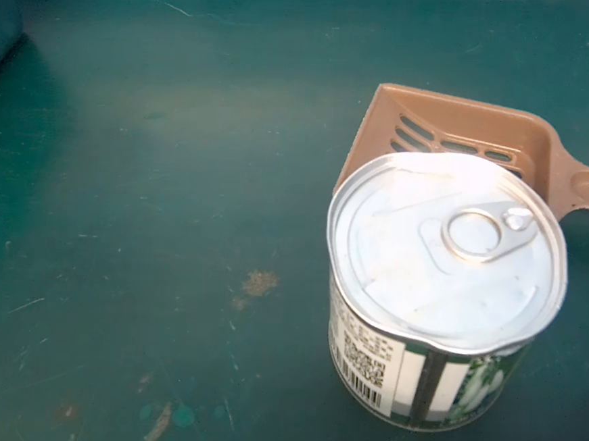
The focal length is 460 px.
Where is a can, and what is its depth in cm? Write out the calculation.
Position in the image: (445, 243)
Endpoints: (331, 292), (565, 289)
Span in the image = √((565 - 331)² + (292 - 289)²) = 234 px
Physical span ≈ 7.2 cm
Distance = focal length · physical span / span in the image = 460 · 7.2 / 234 = 14.2 cm
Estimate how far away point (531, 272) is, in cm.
14.4
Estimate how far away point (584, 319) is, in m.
0.203
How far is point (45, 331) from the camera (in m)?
0.200
